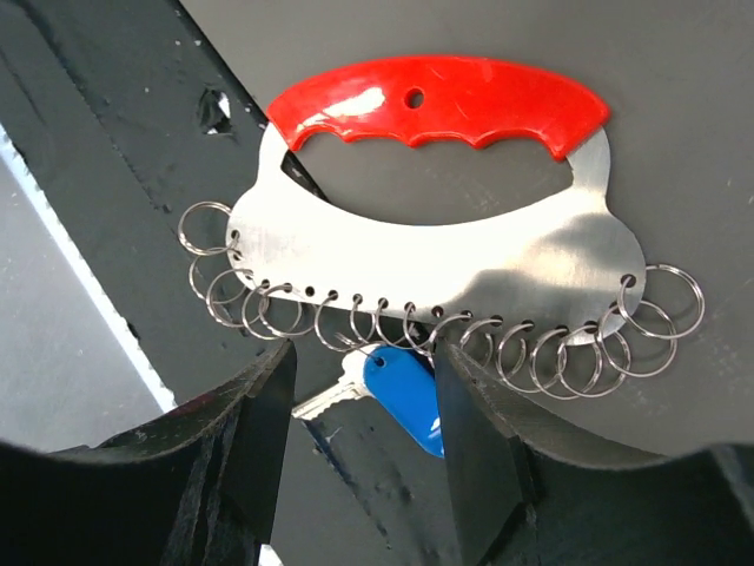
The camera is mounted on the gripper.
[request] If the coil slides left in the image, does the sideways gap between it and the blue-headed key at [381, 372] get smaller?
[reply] yes
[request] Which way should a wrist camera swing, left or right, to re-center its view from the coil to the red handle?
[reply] left
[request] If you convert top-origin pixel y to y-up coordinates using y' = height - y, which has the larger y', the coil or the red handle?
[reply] the red handle
